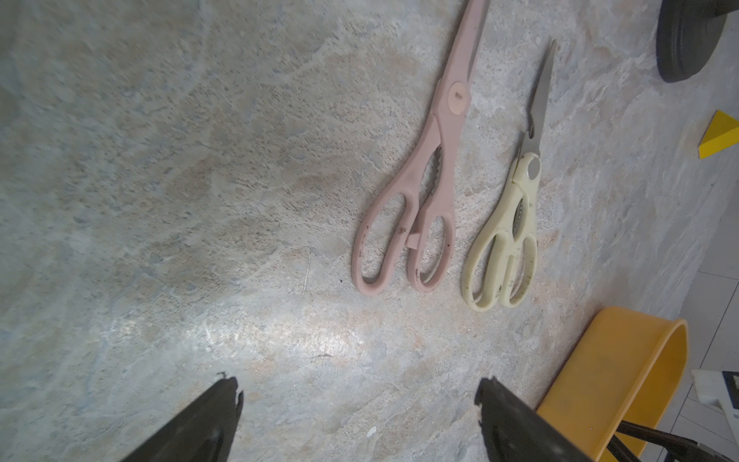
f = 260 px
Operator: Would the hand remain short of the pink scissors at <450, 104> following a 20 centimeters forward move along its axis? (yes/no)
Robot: no
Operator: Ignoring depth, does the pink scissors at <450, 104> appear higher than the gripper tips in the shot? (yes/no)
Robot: Yes.
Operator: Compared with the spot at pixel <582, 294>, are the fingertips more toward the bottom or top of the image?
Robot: The fingertips are nearer the bottom of the image than the spot at pixel <582, 294>.
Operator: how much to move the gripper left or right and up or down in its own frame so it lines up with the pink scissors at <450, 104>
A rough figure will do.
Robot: The gripper should go 2 inches right and 3 inches up.
